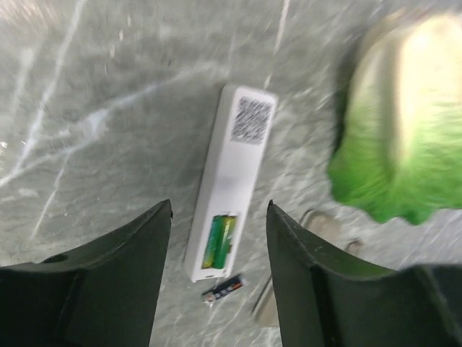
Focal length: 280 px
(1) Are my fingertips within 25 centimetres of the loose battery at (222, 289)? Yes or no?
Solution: Yes.
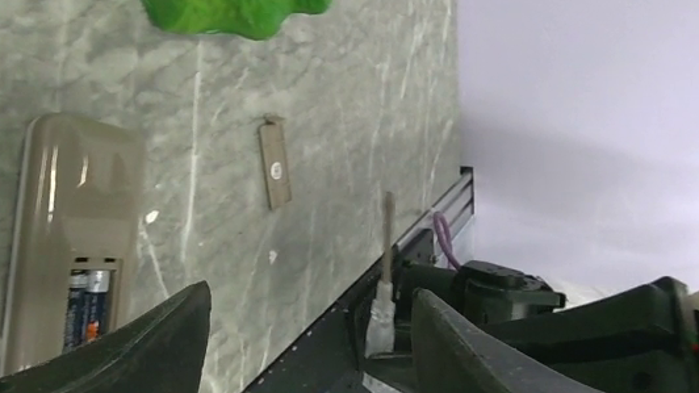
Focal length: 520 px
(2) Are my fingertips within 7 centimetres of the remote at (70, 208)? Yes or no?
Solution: No.
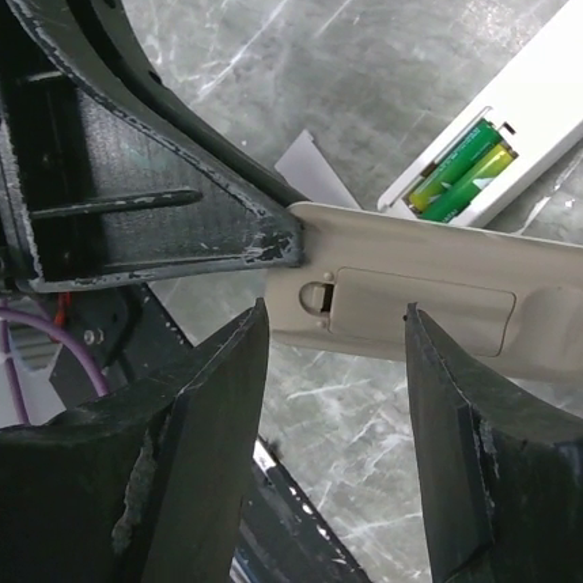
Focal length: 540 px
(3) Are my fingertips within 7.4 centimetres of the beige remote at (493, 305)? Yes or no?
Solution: Yes.
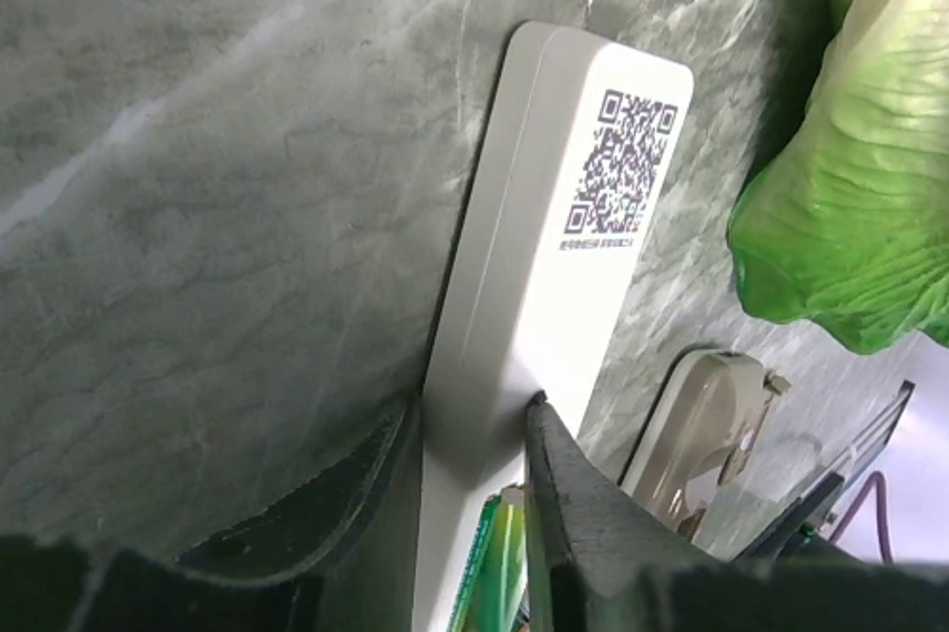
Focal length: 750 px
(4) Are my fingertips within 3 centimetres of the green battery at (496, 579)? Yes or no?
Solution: No.
